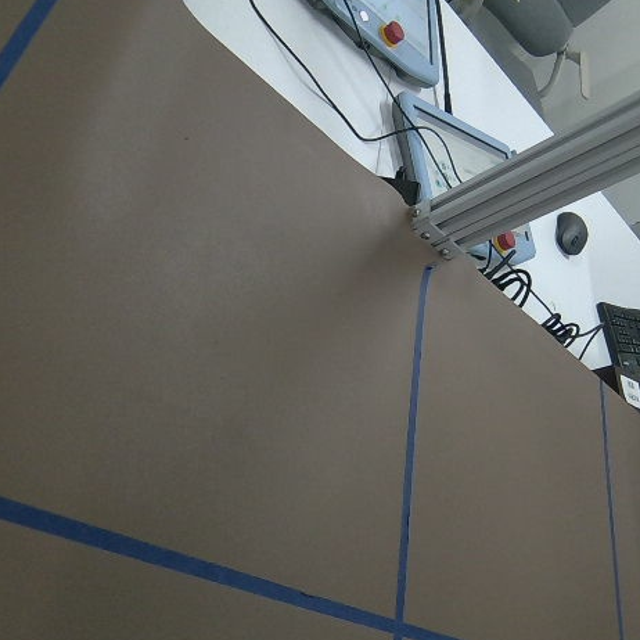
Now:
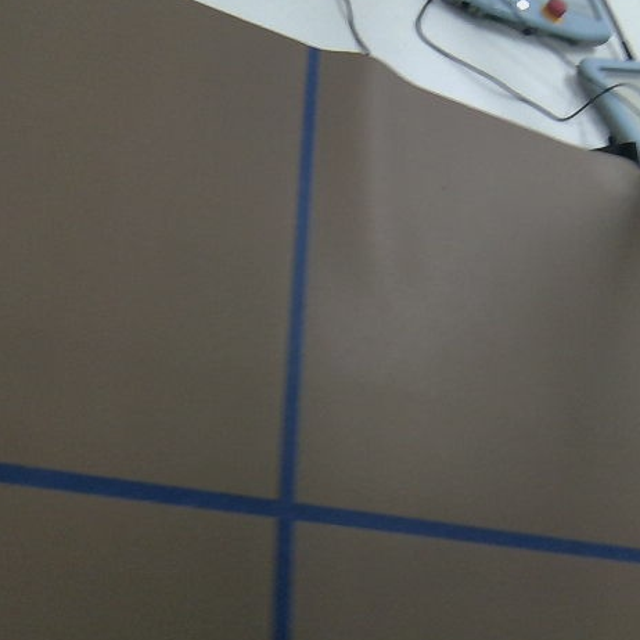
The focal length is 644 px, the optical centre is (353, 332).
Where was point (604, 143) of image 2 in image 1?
[393, 175]
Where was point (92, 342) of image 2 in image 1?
out of view
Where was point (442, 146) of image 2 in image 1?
[216, 101]
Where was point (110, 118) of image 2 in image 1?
out of view
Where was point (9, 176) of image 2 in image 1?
out of view
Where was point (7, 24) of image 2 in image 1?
out of view
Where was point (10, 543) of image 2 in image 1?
out of view
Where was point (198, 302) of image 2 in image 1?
out of view
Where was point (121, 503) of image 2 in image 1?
out of view
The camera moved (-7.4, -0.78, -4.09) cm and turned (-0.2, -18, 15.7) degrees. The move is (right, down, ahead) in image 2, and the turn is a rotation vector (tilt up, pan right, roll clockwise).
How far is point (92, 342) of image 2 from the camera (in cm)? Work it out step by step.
Match in image 1: out of view, so can't triangulate
Depth ~ 36.4 cm
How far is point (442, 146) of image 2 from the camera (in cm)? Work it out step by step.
Match in image 1: (216, 101)
Lens distortion: small
Corrected for the turn = (216, 101) rotated by (0.2, 18, -15.7) degrees = (362, 123)
Shift in x = 362 - 442 = -80 px
Pixels from centre = 362 - 353 = 9 px
Depth = (focal length * move right - pixels from centre * move ahead) / shift = (644 * (-7.4) - 9 * (-4.09)) / (-80) = (-4765.6 - (-36.81)) / (-80) = -4728.79 / (-80) = 59.1 cm
